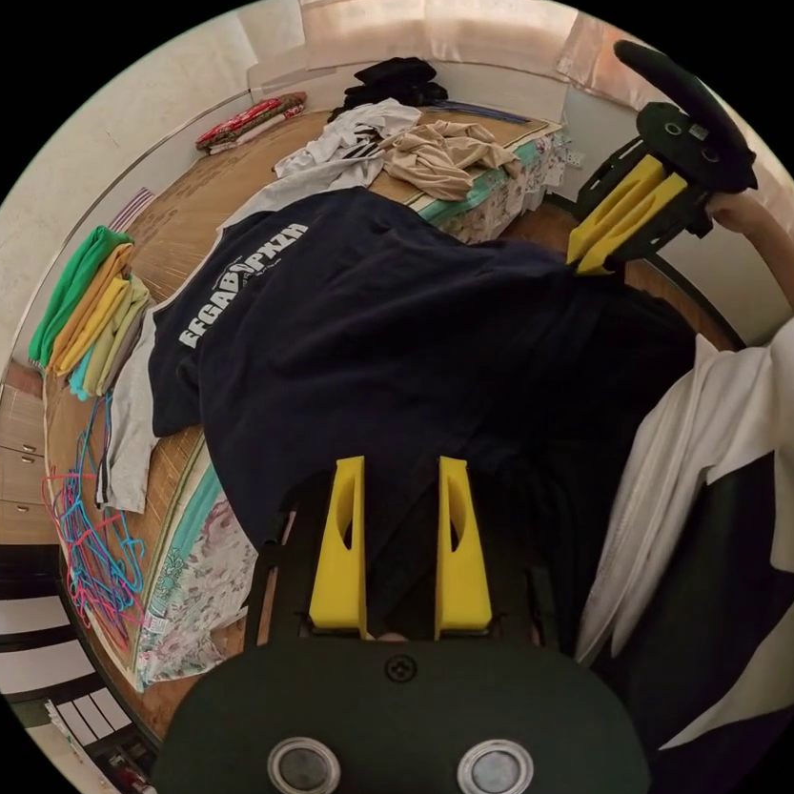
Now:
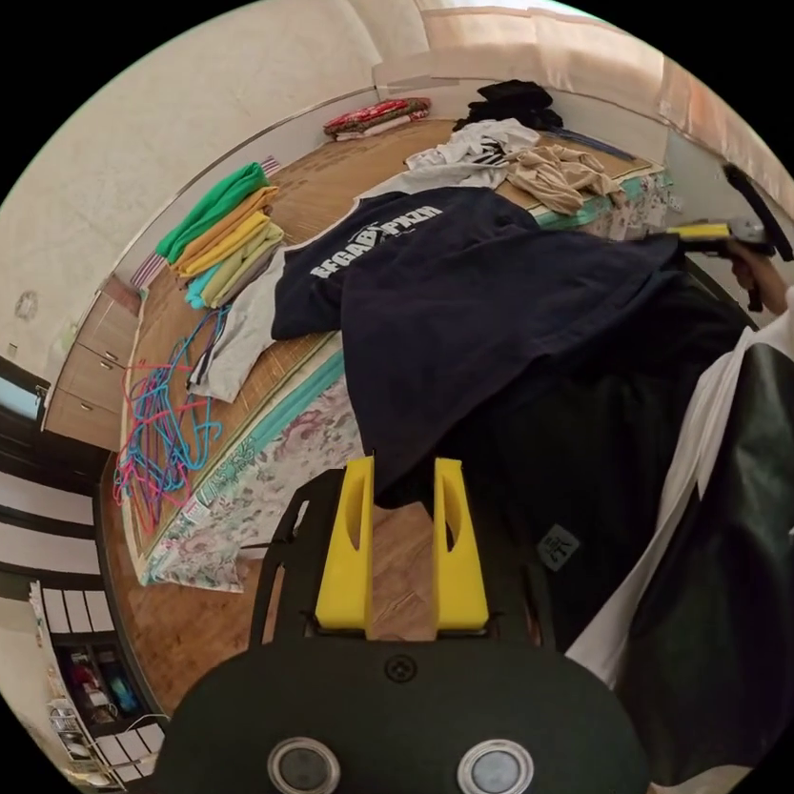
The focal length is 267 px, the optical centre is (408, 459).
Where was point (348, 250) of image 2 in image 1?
[213, 301]
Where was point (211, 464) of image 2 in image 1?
[149, 581]
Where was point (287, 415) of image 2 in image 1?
[199, 515]
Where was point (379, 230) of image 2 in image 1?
[242, 269]
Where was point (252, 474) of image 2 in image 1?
[189, 576]
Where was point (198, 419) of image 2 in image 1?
[121, 534]
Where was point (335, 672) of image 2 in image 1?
on the gripper
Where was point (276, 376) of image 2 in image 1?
[173, 479]
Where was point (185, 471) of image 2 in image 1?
[130, 590]
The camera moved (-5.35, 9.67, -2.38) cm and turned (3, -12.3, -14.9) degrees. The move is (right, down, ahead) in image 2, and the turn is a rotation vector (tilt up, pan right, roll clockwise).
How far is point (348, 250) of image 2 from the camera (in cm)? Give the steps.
In image 1: (213, 301)
Lens distortion: too large to triangulate
Estimated depth: about 41.5 cm
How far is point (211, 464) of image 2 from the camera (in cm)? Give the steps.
In image 1: (149, 581)
Lens distortion: too large to triangulate
Estimated depth: about 37.7 cm
